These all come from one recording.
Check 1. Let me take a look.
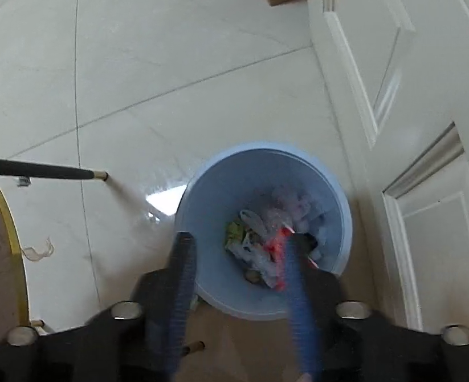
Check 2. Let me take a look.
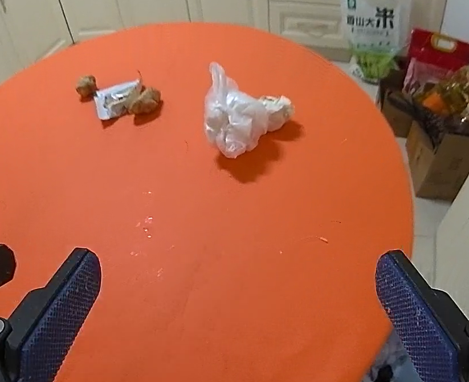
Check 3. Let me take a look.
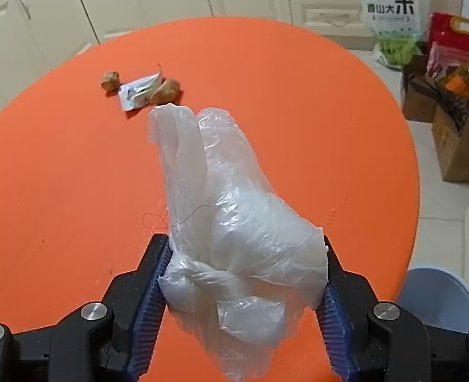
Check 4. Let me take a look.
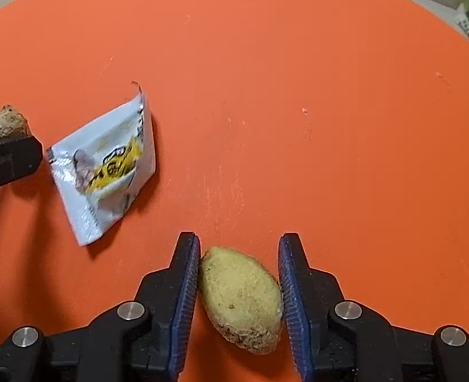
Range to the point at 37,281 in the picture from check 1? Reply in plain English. Along the camera's viewing axis, the point at 37,281 in the picture from check 1 is 34.2 inches out.
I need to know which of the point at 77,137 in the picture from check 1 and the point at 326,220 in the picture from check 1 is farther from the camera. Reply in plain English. Of the point at 77,137 in the picture from check 1 and the point at 326,220 in the picture from check 1, the camera is farther from the point at 77,137 in the picture from check 1.
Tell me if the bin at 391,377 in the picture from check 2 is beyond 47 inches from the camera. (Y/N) N
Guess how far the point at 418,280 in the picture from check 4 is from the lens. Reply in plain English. The point at 418,280 in the picture from check 4 is at a depth of 4.9 inches.
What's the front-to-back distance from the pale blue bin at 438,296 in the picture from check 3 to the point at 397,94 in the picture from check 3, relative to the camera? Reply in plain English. From the viewpoint, the point at 397,94 in the picture from check 3 is farther than the pale blue bin at 438,296 in the picture from check 3 by approximately 25.4 inches.
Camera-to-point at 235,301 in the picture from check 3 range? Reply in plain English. The camera sees the point at 235,301 in the picture from check 3 at a depth of 3.8 inches.
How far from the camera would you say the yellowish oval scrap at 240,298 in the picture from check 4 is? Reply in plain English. The depth at the yellowish oval scrap at 240,298 in the picture from check 4 is 4.1 inches.
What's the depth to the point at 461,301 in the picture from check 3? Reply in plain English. Along the camera's viewing axis, the point at 461,301 in the picture from check 3 is 24.8 inches out.
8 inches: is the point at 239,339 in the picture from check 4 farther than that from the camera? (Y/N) N
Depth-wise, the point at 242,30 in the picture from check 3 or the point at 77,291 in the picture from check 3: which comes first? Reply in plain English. Depth-wise, of the point at 242,30 in the picture from check 3 and the point at 77,291 in the picture from check 3, the nearer is the point at 77,291 in the picture from check 3.
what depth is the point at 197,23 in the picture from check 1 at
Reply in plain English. The camera sees the point at 197,23 in the picture from check 1 at a depth of 35.0 inches.
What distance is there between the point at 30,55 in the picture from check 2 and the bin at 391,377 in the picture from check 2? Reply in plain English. As the crow flies, the point at 30,55 in the picture from check 2 to the bin at 391,377 in the picture from check 2 is 83.4 inches.
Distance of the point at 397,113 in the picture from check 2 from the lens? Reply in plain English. The depth of the point at 397,113 in the picture from check 2 is 47.0 inches.
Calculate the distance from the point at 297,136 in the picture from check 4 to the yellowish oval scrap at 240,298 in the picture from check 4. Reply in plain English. Measured point to point, the point at 297,136 in the picture from check 4 and the yellowish oval scrap at 240,298 in the picture from check 4 are 3.2 inches apart.
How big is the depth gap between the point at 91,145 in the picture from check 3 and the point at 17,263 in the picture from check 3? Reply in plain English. Compared with the point at 17,263 in the picture from check 3, the point at 91,145 in the picture from check 3 is farther from the lens by 3.2 inches.
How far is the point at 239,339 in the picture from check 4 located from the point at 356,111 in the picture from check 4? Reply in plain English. The vector from the point at 239,339 in the picture from check 4 to the point at 356,111 in the picture from check 4 has a length of 4.5 inches.
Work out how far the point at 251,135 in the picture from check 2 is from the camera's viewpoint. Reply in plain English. The z-distance from the camera to the point at 251,135 in the picture from check 2 is 11.0 inches.
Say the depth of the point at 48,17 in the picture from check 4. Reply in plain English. Seen from the camera, the point at 48,17 in the picture from check 4 lies at a depth of 8.6 inches.
